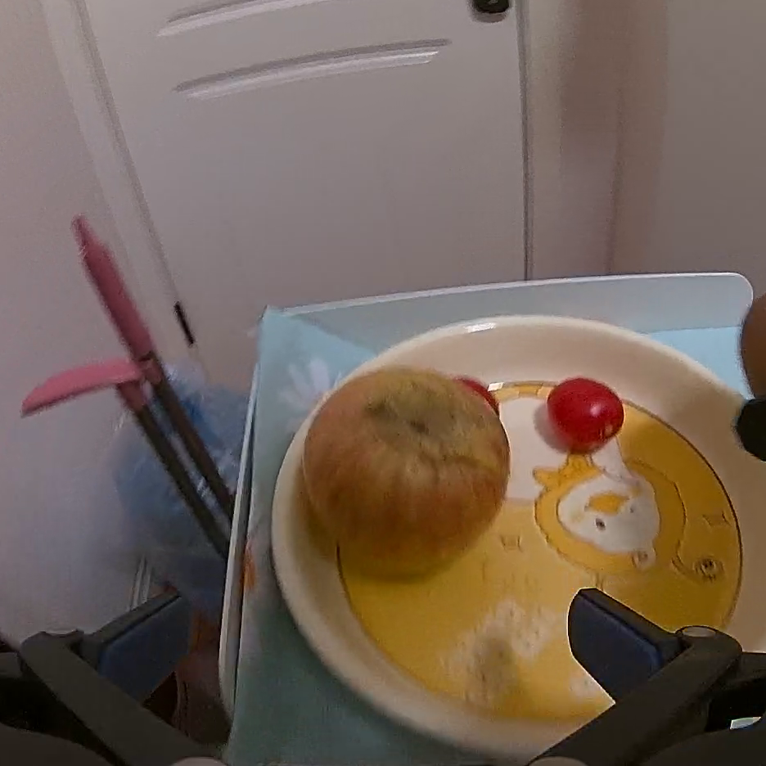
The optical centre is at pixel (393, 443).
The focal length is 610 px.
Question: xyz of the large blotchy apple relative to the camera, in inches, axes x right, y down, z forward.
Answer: (0.3, 0.0, 7.3)

